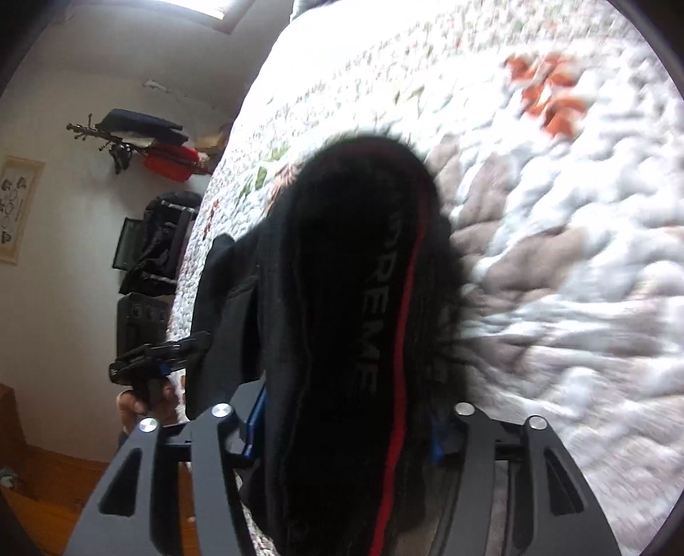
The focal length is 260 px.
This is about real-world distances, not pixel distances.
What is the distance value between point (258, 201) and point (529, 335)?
0.363 metres

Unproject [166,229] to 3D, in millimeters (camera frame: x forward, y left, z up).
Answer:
(1550, 1261, 444)

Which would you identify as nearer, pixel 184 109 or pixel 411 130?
pixel 411 130

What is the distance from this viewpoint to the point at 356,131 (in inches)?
8.87

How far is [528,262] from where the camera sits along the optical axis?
0.097 metres

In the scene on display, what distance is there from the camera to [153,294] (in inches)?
60.66

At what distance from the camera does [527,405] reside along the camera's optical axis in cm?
8.4

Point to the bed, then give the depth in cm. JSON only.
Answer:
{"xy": [556, 257], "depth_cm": 8.7}

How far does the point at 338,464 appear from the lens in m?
0.087

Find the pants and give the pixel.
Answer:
[342,300]

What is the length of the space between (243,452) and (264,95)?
0.870 meters

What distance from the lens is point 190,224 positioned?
1.620 metres

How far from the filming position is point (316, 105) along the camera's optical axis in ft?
1.078

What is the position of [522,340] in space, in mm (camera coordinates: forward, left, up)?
(93, -78, -21)

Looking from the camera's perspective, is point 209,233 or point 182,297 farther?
point 182,297

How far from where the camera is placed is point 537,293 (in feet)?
0.300

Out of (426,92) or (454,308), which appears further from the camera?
(426,92)

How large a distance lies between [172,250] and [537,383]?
1.956 m
